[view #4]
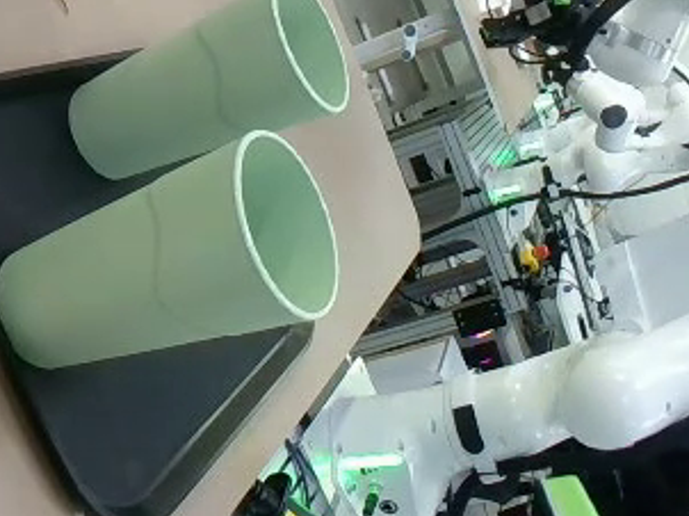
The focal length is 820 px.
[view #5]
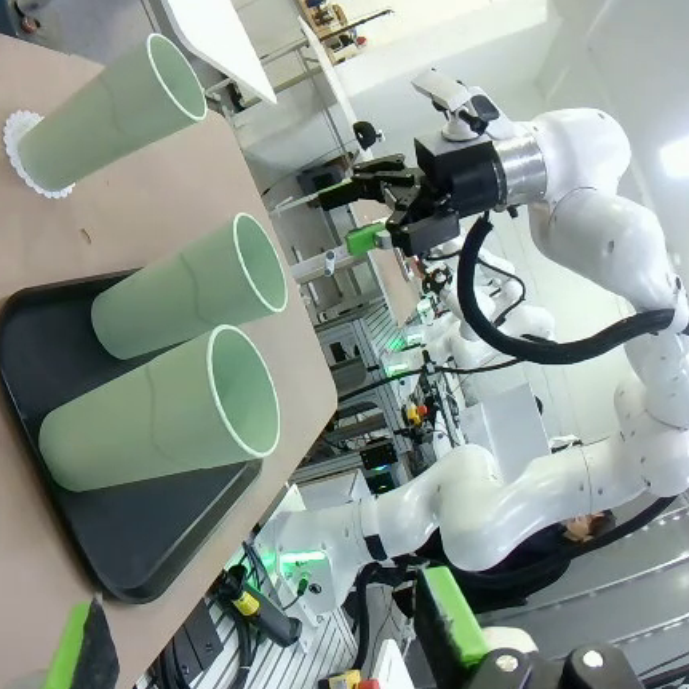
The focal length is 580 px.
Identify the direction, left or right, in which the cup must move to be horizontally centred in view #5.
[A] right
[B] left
A

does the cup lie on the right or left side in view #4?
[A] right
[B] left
B

